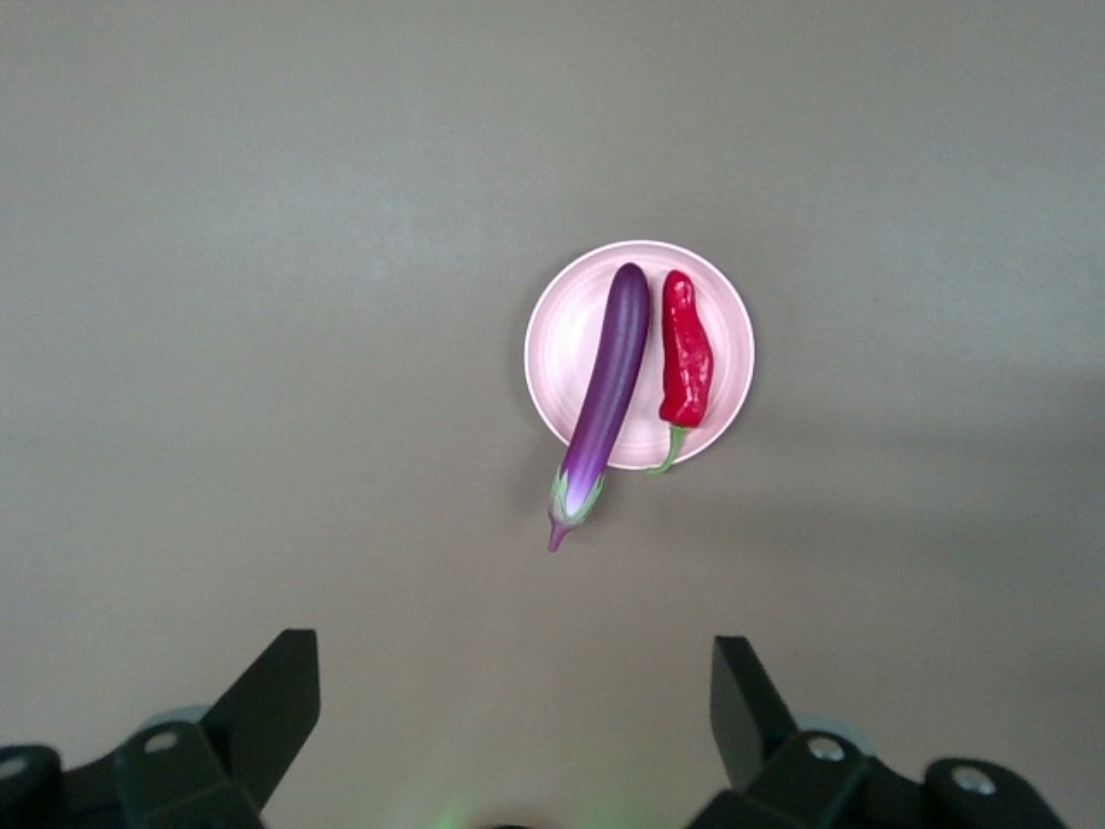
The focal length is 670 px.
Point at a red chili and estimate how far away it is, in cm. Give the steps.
Location: (688, 354)
Opposite edges: (679, 450), (691, 282)
Span in the image = sqrt((691 - 679)^2 + (450 - 282)^2) = 168 px
Physical span: about 14.4 cm
Depth = focal length * physical span / span in the image = 670 * 14.4 / 168 = 57.4 cm
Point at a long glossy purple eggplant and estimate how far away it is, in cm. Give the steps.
Location: (577, 484)
Opposite edges: (564, 538), (642, 271)
Span in the image = sqrt((642 - 564)^2 + (538 - 271)^2) = 278 px
Physical span: about 23.5 cm
Depth = focal length * physical span / span in the image = 670 * 23.5 / 278 = 56.6 cm
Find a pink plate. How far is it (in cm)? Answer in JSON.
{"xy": [565, 323], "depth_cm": 59.4}
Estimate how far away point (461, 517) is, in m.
0.638
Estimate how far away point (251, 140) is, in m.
0.594
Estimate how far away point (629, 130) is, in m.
0.575
